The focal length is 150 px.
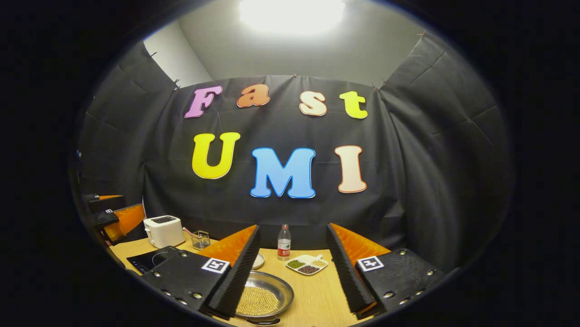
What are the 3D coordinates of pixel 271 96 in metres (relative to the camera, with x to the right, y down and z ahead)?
(-0.135, -0.541, 0.872)

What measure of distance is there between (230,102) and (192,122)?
11.96 inches

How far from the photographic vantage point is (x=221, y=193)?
0.742 m

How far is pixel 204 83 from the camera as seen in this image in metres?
0.861

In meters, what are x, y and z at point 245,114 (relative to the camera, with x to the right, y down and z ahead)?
(-0.291, -0.380, 0.836)

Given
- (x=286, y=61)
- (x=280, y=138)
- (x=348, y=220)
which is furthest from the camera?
(x=286, y=61)

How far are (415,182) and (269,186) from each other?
0.813 meters

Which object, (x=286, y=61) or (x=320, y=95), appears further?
(x=286, y=61)

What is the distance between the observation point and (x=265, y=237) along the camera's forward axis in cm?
69.8

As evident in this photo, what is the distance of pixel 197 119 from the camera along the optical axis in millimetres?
779

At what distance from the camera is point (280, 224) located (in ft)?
2.342

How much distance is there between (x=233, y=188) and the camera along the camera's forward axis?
751 mm

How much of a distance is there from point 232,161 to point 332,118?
2.205 feet

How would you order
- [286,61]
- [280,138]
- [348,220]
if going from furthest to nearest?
[286,61] → [280,138] → [348,220]

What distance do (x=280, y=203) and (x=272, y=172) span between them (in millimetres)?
191

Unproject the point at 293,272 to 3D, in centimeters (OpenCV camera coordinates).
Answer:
(1.2, 49.8, 45.6)

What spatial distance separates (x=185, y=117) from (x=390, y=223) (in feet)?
5.014

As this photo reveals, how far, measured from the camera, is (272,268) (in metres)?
0.482

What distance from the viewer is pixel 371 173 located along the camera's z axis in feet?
2.404

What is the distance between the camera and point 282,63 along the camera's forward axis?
1650mm

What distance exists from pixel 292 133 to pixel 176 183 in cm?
80.3

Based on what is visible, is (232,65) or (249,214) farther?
(232,65)

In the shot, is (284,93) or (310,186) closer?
(310,186)
